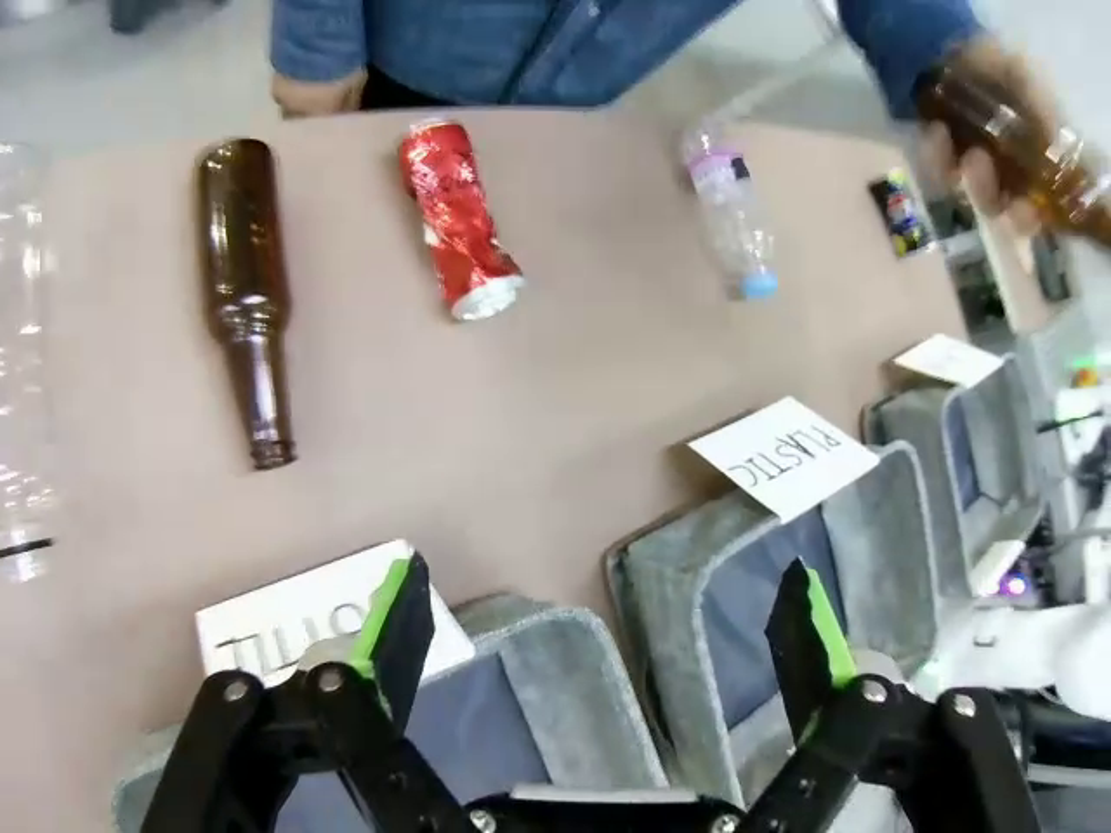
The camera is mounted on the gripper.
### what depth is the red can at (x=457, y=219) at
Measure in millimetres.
389 millimetres

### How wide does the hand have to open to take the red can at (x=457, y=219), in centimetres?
4.4 centimetres

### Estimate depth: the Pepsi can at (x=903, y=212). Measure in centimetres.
73.4 centimetres

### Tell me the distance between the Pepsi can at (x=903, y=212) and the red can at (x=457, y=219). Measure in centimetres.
65.8 centimetres

